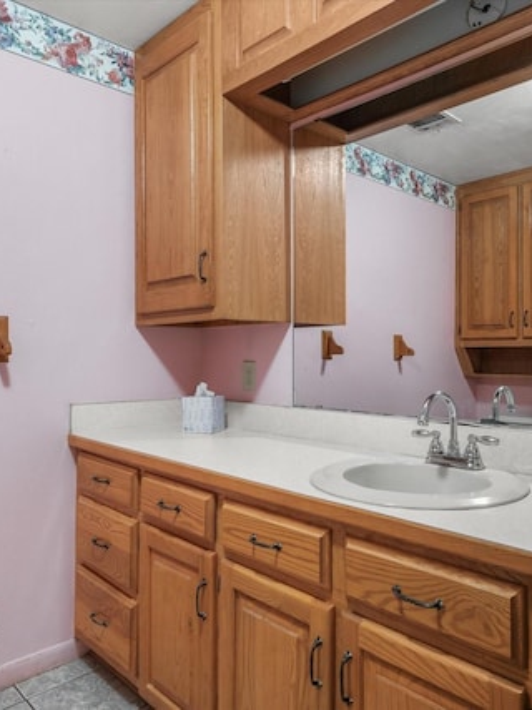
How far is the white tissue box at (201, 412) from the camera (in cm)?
205.9
